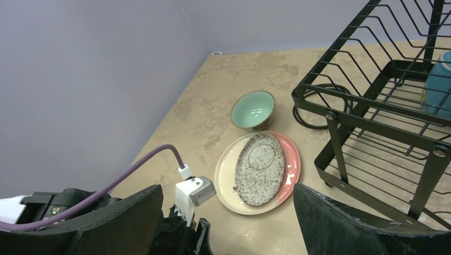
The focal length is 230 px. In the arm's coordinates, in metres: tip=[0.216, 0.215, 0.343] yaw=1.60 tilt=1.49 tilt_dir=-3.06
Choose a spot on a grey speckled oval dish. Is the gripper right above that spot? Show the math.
Grey speckled oval dish: pixel (260, 167)
Spot straight below the gripper: below the picture
Gap right in the picture ≈ -0.079 m
Gap up in the picture ≈ 0.217 m
Picture right, in the arm's axes = (cos(yaw), sin(yaw)) = (cos(1.60), sin(1.60)) = (-0.029, 1.000)
Picture up, in the arm's axes = (-sin(yaw), cos(yaw)) = (-1.000, -0.029)
Move = gap right · picture right + gap up · picture up = -0.079 · (-0.029, 1.000) + 0.217 · (-1.000, -0.029) = (-0.215, -0.085) m
Goal = tip + move = (0.216, 0.215) + (-0.215, -0.085) = (0.001, 0.130) m
Length of the move = √((-0.215)² + (-0.085)²) = 0.231 m
Lined up (within 0.02 m)? 0.231 ≥ 0.02, so no
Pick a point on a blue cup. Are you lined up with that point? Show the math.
Blue cup: pixel (439, 85)
Spot straight below the gripper: below the picture
Gap right in the picture ≈ 0.252 m
Gap up in the picture ≈ 0.214 m
Picture right, in the arm's axes = (cos(yaw), sin(yaw)) = (cos(1.60), sin(1.60)) = (-0.029, 1.000)
Picture up, in the arm's axes = (-sin(yaw), cos(yaw)) = (-1.000, -0.029)
Move = gap right · picture right + gap up · picture up = 0.252 · (-0.029, 1.000) + 0.214 · (-1.000, -0.029) = (-0.221, 0.246) m
Goal = tip + move = (0.216, 0.215) + (-0.221, 0.246) = (-0.005, 0.461) m
Length of the move = √((-0.221)² + 0.246²) = 0.331 m
Lined up (within 0.02 m)? 0.331 ≥ 0.02, so no
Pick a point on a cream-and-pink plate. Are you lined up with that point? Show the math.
Cream-and-pink plate: pixel (228, 176)
Spot straight below the gripper: below the picture
Gap right in the picture ≈ -0.163 m
Gap up in the picture ≈ 0.222 m
Picture right, in the arm's axes = (cos(yaw), sin(yaw)) = (cos(1.60), sin(1.60)) = (-0.029, 1.000)
Picture up, in the arm's axes = (-sin(yaw), cos(yaw)) = (-1.000, -0.029)
Move = gap right · picture right + gap up · picture up = -0.163 · (-0.029, 1.000) + 0.222 · (-1.000, -0.029) = (-0.217, -0.169) m
Goal = tip + move = (0.216, 0.215) + (-0.217, -0.169) = (-0.001, 0.046) m
Length of the move = √((-0.217)² + (-0.169)²) = 0.275 m
Lined up (within 0.02 m)? 0.275 ≥ 0.02, so no
